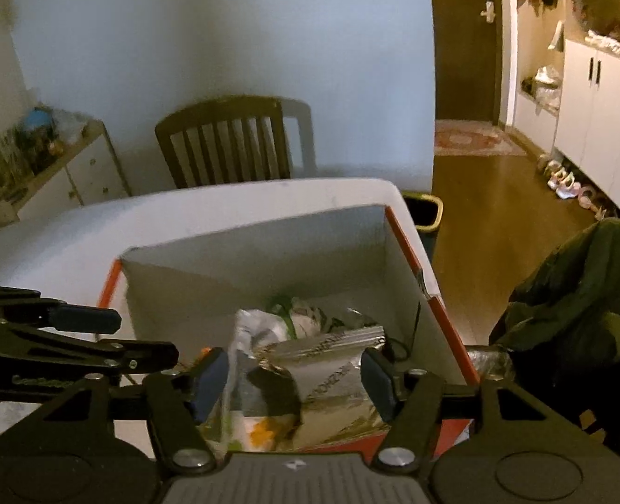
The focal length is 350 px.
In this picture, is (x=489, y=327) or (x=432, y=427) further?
(x=489, y=327)

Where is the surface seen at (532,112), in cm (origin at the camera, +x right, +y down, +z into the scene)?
(171.3, -108.7, 212.6)

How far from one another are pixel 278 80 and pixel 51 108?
996 mm

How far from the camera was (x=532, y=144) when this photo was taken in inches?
87.02

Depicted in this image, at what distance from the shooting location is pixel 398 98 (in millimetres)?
1154

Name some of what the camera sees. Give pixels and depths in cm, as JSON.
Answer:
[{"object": "wooden chair", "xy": [228, 142], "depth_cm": 118.6}, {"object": "dark green jacket", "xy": [592, 296], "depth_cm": 43.4}, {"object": "foil pouch", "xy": [335, 371], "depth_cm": 22.5}]

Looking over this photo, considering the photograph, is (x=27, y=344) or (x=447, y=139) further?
(x=447, y=139)

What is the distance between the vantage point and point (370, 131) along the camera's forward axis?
4.081 ft

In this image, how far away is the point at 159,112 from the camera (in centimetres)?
118.0

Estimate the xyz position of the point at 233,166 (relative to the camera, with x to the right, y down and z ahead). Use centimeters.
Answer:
(-27.8, -31.5, 124.0)

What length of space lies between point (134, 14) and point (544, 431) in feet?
4.633

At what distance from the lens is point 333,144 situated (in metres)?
1.285

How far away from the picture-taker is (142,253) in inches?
12.71

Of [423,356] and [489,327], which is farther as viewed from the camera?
[489,327]

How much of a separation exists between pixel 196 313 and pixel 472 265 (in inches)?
54.88

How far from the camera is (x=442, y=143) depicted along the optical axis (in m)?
2.408

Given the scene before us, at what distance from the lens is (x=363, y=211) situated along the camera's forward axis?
1.086 feet
